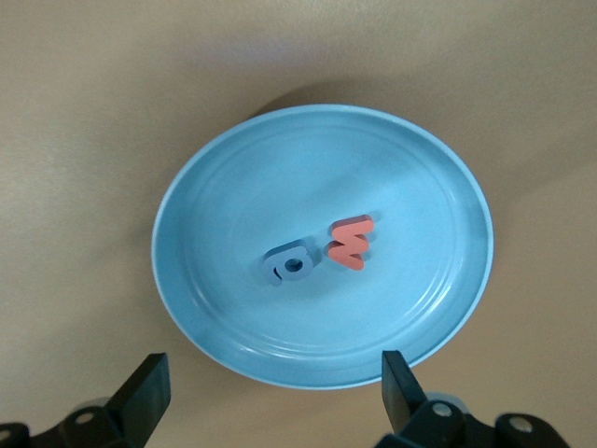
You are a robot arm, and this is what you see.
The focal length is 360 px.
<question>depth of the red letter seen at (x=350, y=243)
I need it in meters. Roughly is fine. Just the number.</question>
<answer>0.22</answer>
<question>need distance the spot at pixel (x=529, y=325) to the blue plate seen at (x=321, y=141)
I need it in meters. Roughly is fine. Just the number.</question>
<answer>0.21</answer>
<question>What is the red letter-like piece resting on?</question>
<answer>A blue plate</answer>
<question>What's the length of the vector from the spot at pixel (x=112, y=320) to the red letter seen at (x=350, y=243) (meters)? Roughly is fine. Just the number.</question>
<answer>0.18</answer>
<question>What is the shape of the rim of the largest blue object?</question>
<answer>Round, slightly oval</answer>
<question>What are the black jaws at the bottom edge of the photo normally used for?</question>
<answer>They are used for gripping and picking up objects.</answer>
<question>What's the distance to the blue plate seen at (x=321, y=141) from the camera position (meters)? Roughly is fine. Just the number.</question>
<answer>0.19</answer>
